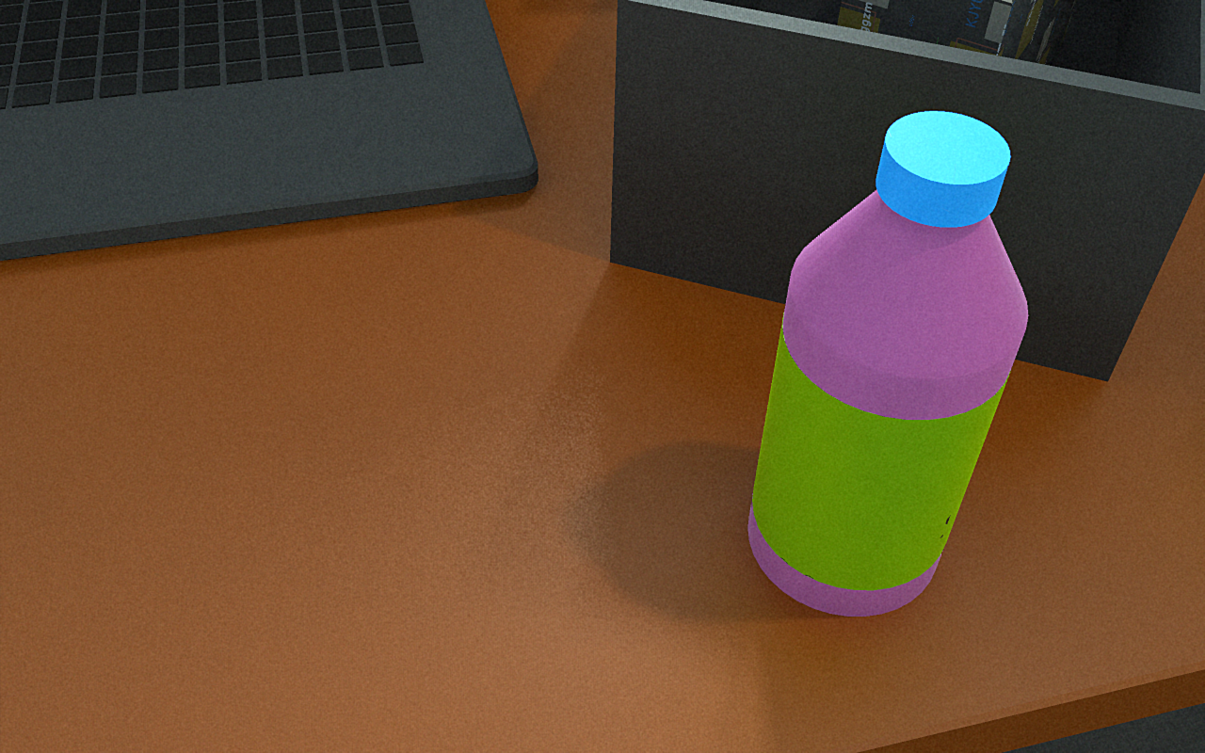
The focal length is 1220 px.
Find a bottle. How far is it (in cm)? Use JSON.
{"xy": [888, 374], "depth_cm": 31.2}
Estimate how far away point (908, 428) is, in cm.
32.4
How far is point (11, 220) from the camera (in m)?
0.500
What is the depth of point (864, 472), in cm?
34.0
